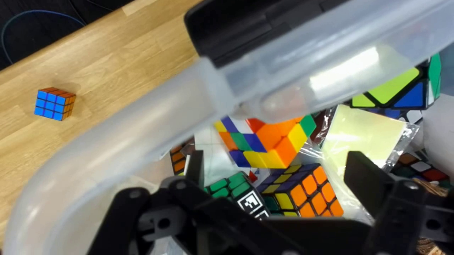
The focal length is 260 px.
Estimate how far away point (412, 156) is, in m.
0.29
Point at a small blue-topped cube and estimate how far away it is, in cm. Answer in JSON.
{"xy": [54, 105], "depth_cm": 29.3}
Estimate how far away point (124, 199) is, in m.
0.10
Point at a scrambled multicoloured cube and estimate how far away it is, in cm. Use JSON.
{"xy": [264, 144], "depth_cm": 19.5}
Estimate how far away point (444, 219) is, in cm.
11.1
